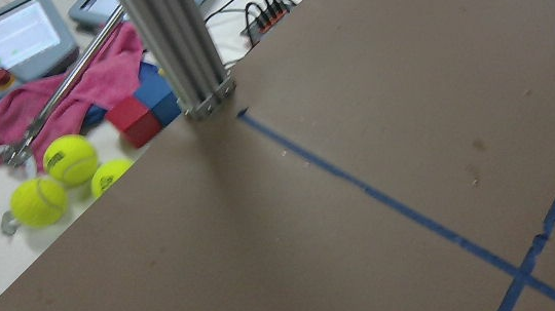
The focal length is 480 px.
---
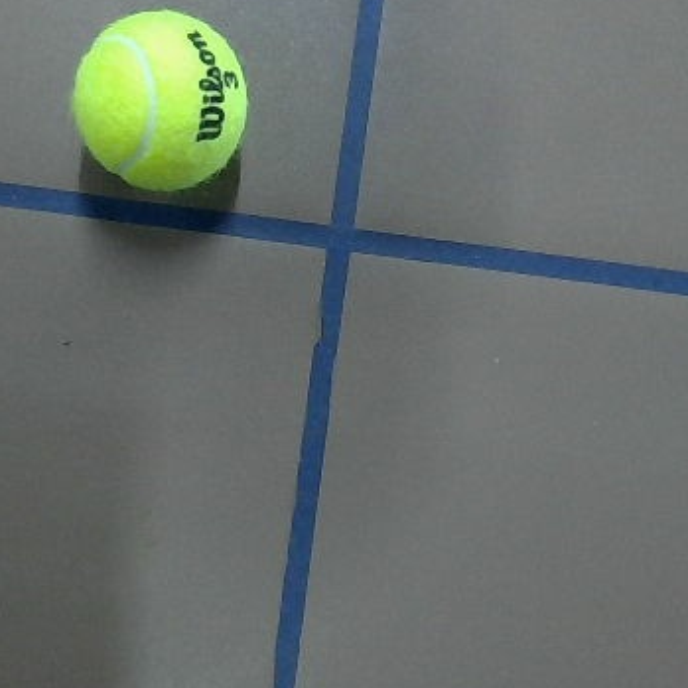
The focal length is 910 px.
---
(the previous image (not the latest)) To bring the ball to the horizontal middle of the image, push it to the right.
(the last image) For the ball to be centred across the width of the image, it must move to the right.
